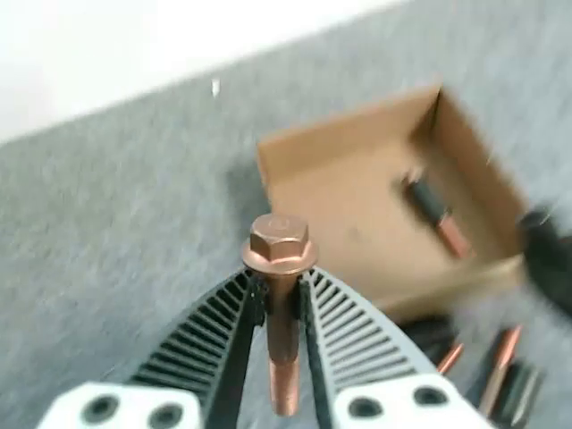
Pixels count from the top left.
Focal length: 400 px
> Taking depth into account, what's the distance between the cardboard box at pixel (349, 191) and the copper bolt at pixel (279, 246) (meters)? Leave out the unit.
0.227
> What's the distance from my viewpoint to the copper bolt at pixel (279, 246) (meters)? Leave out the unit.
0.116
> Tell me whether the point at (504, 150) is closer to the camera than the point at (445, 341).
no
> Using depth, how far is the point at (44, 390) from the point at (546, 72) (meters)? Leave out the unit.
0.489
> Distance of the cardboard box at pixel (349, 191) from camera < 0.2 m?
no
